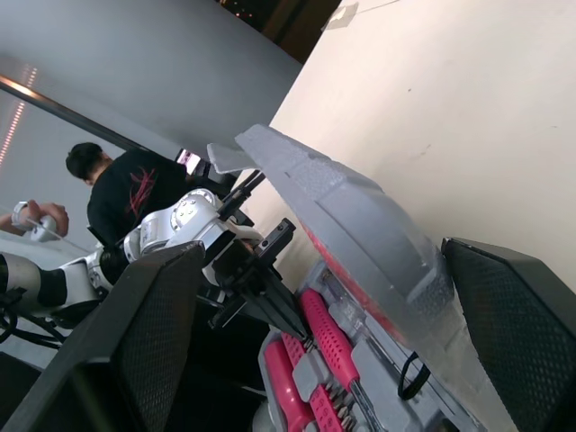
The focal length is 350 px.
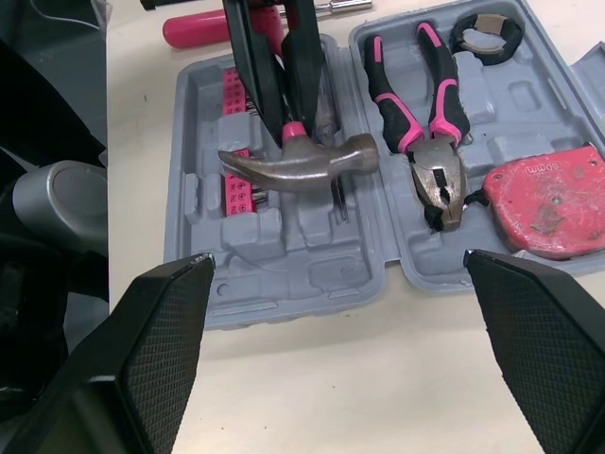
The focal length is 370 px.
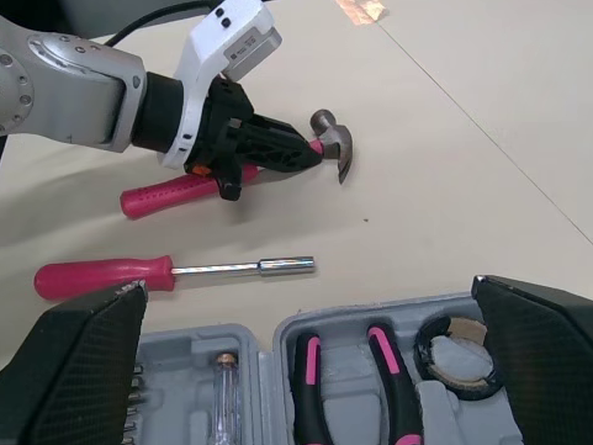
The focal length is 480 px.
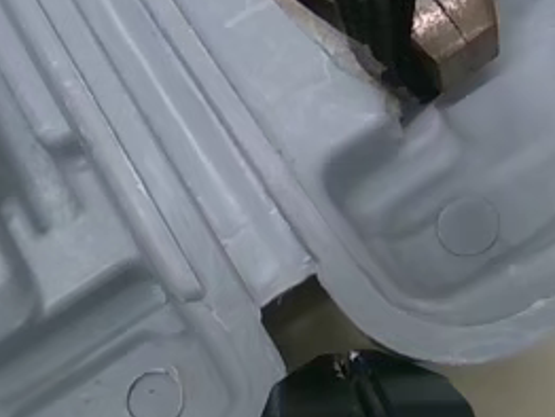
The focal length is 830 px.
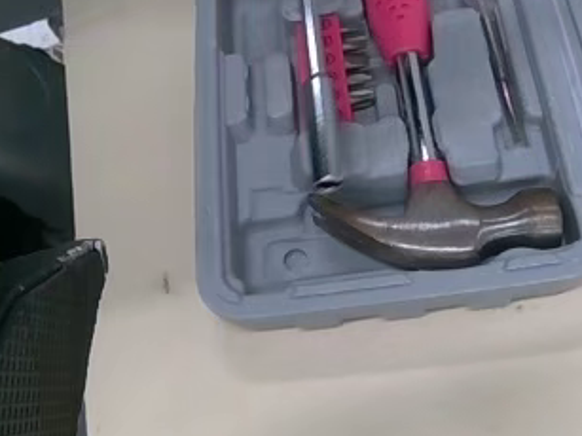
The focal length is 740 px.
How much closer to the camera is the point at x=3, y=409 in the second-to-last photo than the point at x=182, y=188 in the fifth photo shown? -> 5.9 inches
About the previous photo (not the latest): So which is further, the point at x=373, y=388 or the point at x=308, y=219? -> the point at x=308, y=219
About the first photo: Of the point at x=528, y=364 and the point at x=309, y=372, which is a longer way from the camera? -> the point at x=309, y=372
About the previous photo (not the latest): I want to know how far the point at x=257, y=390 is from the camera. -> 3.9 inches
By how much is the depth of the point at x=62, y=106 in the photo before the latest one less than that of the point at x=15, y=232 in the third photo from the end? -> 9.2 inches
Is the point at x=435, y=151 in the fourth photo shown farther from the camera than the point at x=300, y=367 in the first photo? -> no
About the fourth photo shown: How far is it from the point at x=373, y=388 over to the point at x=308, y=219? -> 1.1 inches
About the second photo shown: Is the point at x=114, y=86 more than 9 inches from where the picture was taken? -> yes
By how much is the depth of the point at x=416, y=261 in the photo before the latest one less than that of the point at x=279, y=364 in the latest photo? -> 4.9 inches
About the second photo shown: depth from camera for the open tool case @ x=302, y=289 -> 8.1 inches
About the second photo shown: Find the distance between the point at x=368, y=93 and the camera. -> 9.4 inches
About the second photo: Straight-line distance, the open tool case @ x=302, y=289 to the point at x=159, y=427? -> 5.6 inches
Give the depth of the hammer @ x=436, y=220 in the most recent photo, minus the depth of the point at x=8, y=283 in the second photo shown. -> -1.5 inches
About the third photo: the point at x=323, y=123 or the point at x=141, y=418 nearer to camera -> the point at x=141, y=418
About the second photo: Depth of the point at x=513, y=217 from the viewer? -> 7.5 inches
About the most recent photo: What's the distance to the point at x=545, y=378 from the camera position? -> 8.7 inches
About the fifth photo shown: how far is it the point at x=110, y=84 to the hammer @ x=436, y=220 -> 5.7 inches
